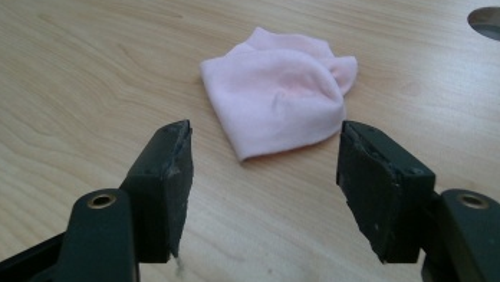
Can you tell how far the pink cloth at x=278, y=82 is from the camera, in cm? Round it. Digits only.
20

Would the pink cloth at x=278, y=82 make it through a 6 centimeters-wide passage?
No

